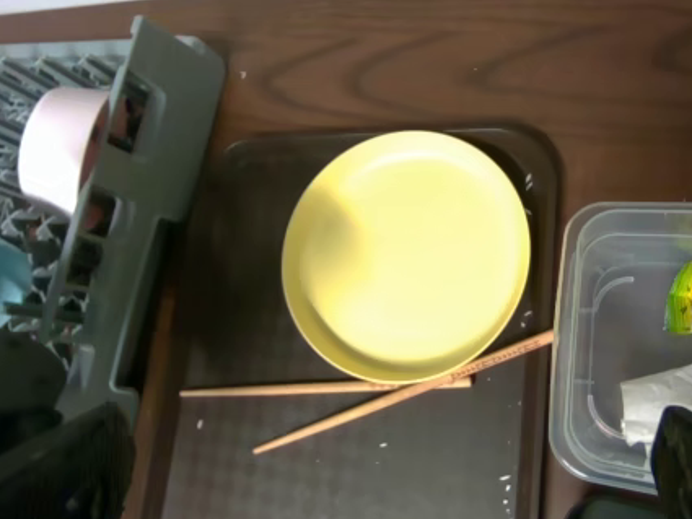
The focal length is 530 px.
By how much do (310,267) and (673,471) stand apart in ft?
1.128

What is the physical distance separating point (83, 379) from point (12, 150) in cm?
29.4

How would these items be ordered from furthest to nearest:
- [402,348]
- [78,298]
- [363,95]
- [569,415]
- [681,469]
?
[363,95] > [78,298] > [402,348] > [569,415] > [681,469]

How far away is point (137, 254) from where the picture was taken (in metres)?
0.447

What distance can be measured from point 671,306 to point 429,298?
0.507ft

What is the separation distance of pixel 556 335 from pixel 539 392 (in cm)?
3.8

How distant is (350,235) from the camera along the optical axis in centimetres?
41.3

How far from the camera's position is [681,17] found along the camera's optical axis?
34.9 centimetres

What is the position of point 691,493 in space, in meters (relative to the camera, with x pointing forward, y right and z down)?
(0.081, 0.056, 0.038)

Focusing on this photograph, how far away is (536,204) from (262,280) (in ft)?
0.728

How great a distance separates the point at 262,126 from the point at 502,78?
21.0 centimetres

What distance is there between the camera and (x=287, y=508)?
0.386 m

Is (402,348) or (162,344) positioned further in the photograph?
(162,344)

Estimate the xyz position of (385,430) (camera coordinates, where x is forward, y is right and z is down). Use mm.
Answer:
(369, 28, 120)

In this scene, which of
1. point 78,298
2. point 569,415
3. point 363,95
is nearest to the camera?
point 569,415

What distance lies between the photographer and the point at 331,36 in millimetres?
468

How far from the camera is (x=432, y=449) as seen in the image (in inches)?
13.90

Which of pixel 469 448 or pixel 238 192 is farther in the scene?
pixel 238 192

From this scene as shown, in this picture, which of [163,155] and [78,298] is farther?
[163,155]

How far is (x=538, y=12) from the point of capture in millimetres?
394

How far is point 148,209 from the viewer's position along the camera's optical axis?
45.1 centimetres

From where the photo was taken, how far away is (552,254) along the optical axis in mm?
348

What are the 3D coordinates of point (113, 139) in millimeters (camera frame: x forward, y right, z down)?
(415, -176, -92)
